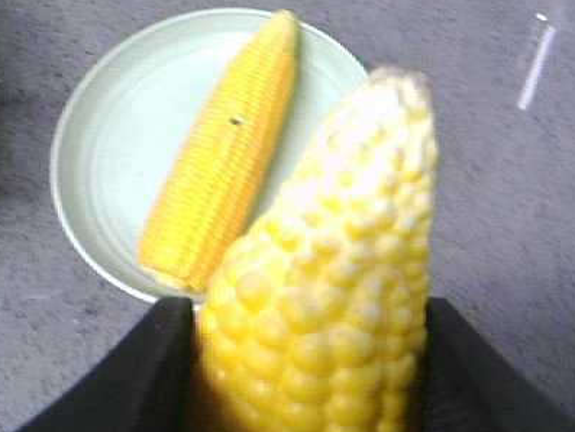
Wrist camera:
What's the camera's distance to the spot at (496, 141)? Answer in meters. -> Roughly 0.423m.
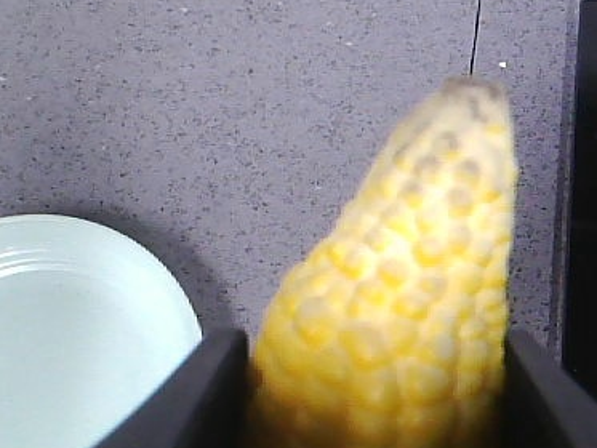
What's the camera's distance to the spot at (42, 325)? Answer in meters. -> Roughly 0.415m.
